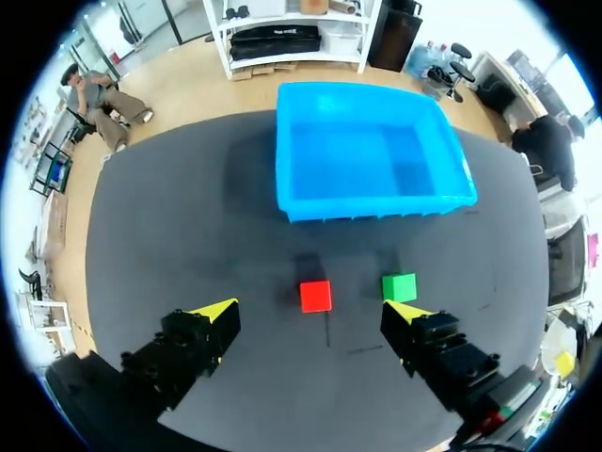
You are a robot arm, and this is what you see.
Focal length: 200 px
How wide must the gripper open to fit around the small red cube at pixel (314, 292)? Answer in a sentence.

The real width of the small red cube at pixel (314, 292) is roughly 2.9 centimetres.

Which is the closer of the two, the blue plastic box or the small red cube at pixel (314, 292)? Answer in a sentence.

Comparing how far the blue plastic box and the small red cube at pixel (314, 292) are from the camera, the nearer is the small red cube.

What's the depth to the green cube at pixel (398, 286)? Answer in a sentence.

Along the camera's viewing axis, the green cube at pixel (398, 286) is 19.0 centimetres out.

